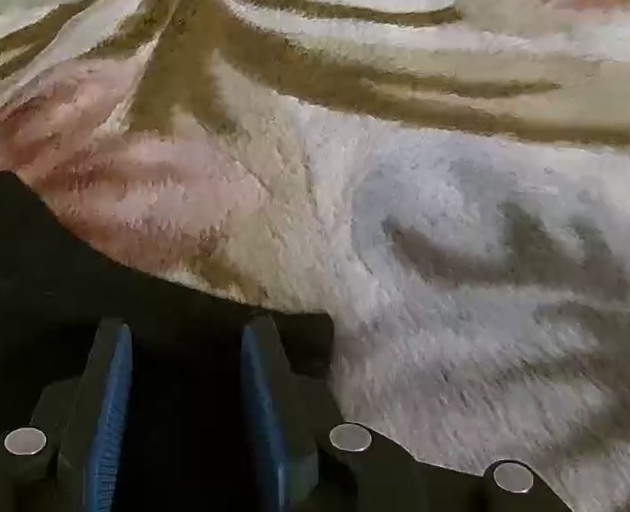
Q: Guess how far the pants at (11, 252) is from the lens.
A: about 136 mm
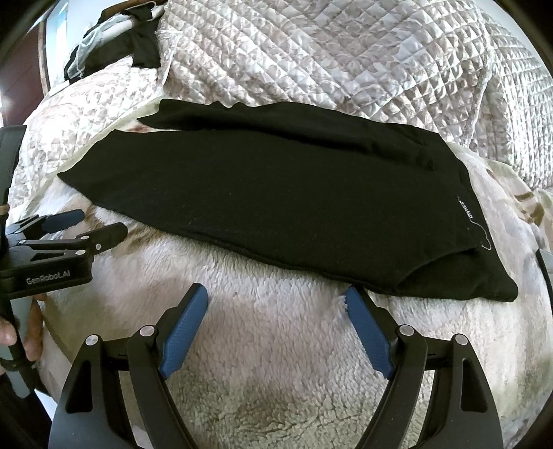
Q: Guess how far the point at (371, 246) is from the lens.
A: about 131 mm
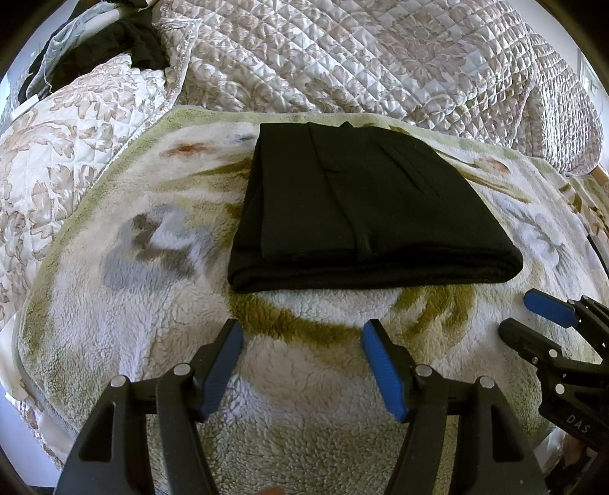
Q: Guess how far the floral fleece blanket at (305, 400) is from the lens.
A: about 95 mm
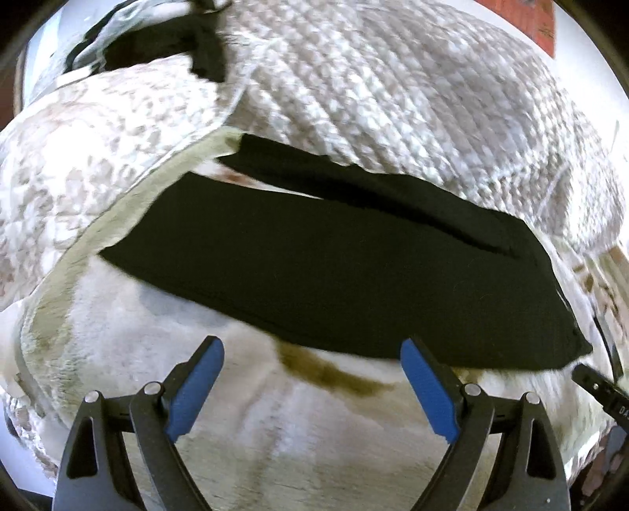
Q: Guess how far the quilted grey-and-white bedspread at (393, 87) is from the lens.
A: about 351 mm
